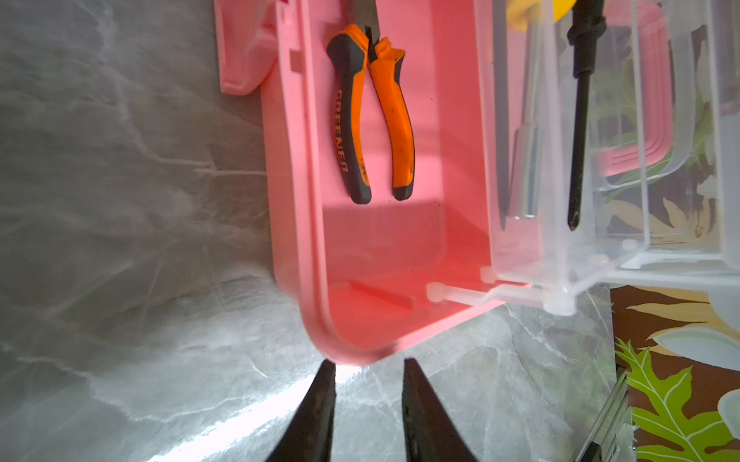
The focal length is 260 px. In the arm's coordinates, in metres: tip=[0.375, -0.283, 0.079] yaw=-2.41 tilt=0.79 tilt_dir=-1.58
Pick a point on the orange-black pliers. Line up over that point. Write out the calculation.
Orange-black pliers: at (355, 47)
Where the gripper would land: (300, 331)
Gap right in the picture ~ 0.018 m
Gap up in the picture ~ 0.148 m
Picture right, in the arm's axes = (cos(yaw), sin(yaw)) = (cos(-2.41), sin(-2.41)) = (-0.744, -0.668)
Picture up, in the arm's axes = (-sin(yaw), cos(yaw)) = (0.668, -0.744)
Move = gap right * picture right + gap up * picture up = 0.018 * (-0.744, -0.668) + 0.148 * (0.668, -0.744) = (0.085, -0.122) m
Target = tip + move = (0.375, -0.283) + (0.085, -0.122) = (0.460, -0.405) m
Distance to move = sqrt(0.085**2 + (-0.122)**2) = 0.149 m
Already lined up (within 0.02 m)? 0.149 >= 0.02, so no
